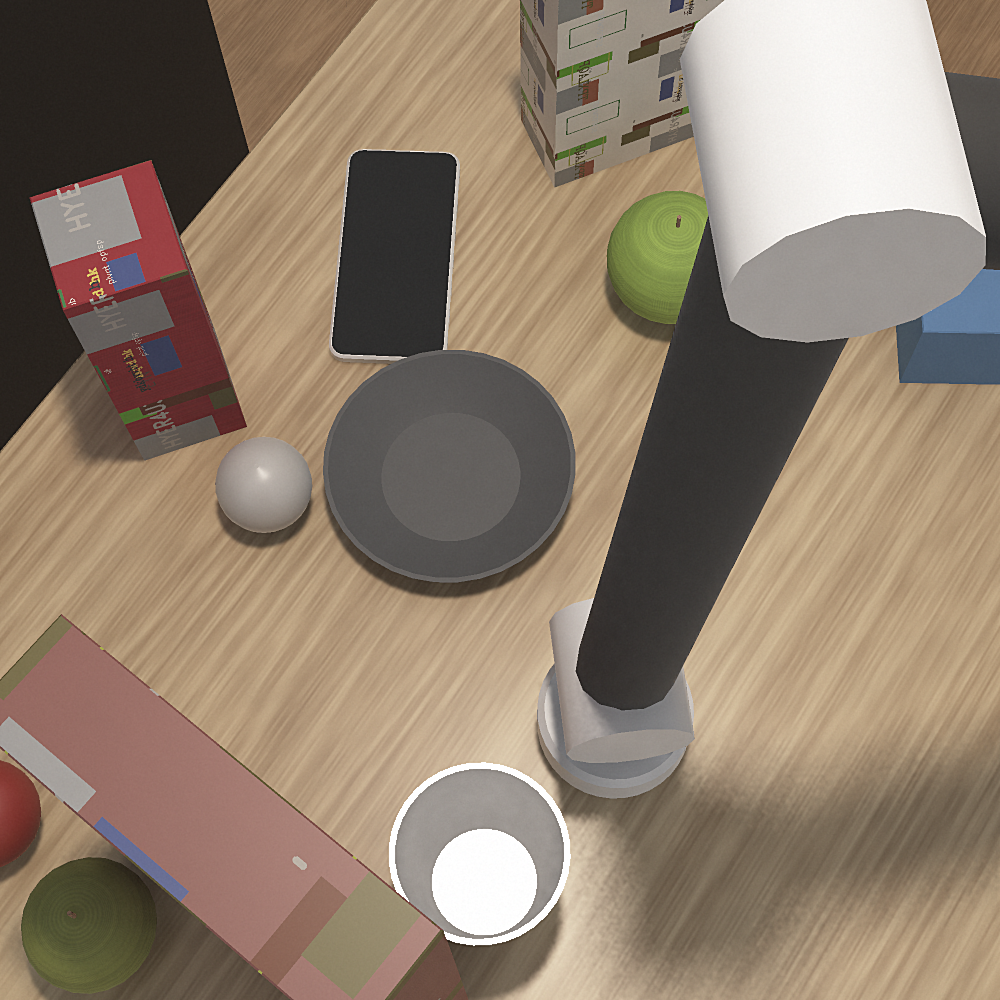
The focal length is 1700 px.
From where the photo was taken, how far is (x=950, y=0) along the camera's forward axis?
203.4cm

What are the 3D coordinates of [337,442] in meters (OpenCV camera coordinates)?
(-0.098, -0.035, 1.020)

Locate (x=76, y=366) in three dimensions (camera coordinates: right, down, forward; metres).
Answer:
(-0.266, -0.084, 1.067)

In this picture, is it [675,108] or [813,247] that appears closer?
[813,247]

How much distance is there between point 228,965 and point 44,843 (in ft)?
0.416

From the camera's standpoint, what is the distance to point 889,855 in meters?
0.945

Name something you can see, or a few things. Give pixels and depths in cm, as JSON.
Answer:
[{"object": "phone", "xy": [395, 255], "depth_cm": 108.3}, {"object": "box", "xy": [138, 308], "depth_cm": 88.4}]

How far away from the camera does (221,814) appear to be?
66.5 cm

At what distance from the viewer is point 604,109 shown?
3.439ft

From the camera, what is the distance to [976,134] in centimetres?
42.9

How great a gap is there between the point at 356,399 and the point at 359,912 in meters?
0.439

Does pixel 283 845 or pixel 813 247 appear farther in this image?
pixel 283 845

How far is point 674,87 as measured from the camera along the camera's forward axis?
1.058 m

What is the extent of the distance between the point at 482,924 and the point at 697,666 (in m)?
0.193

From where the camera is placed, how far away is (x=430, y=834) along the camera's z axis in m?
0.915

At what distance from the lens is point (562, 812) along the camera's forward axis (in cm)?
95.7

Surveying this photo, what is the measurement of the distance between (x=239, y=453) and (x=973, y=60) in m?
1.333

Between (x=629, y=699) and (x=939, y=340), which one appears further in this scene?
(x=939, y=340)
